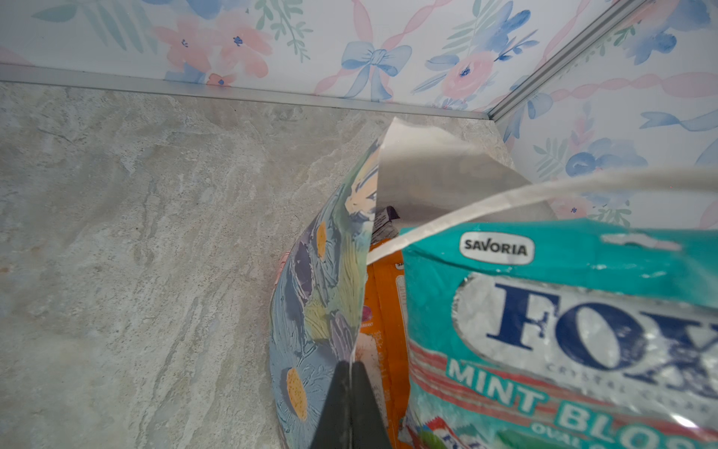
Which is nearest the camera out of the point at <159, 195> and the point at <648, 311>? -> Pretty sure it's the point at <648, 311>.
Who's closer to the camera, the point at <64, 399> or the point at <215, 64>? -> The nearer one is the point at <64, 399>.
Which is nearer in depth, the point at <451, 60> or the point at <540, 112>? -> Should be the point at <451, 60>.
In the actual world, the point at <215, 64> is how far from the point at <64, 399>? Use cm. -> That's roughly 40.2 centimeters.
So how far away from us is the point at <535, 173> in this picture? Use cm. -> 73.7 centimeters, roughly.
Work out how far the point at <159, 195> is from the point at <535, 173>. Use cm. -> I'd say 89.1 centimeters.
